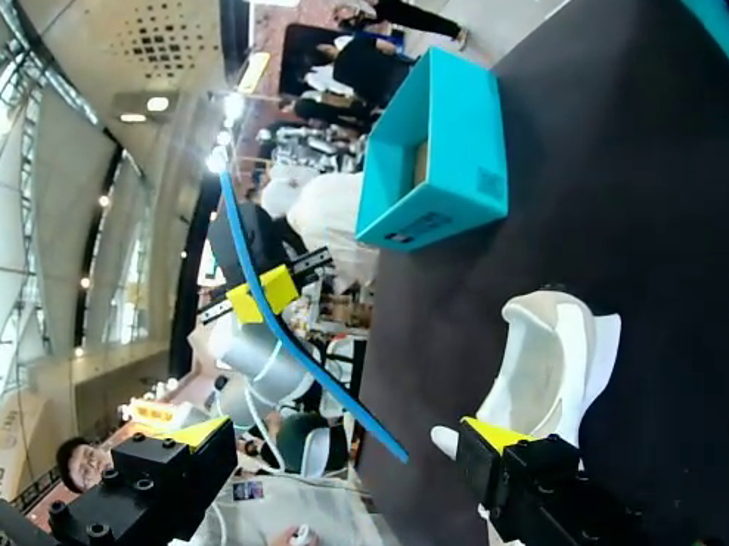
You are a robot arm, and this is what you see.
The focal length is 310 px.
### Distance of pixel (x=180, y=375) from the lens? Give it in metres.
6.1 m.

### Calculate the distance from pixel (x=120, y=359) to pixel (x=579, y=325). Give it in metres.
My estimate is 7.2 m.

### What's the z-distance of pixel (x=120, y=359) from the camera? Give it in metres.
The camera is 4.9 m from pixel (x=120, y=359).

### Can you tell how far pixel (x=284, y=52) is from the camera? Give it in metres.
4.6 m from the camera.

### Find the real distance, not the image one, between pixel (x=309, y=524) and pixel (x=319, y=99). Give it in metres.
They're about 5.0 m apart.

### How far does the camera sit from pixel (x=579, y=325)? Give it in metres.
Its depth is about 0.2 m.

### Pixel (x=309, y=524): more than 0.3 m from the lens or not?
yes

